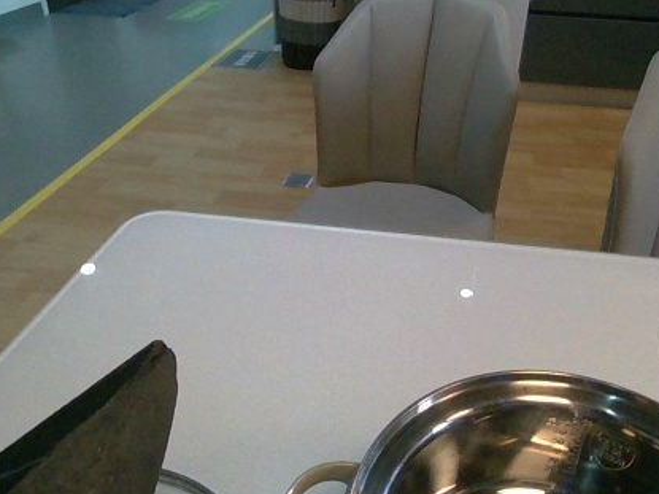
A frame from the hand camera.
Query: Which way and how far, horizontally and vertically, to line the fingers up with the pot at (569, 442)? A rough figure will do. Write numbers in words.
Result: right by one hundred nine millimetres, down by two hundred thirty-three millimetres
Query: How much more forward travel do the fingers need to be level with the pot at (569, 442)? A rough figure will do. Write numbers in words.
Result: one hundred ninety-four millimetres
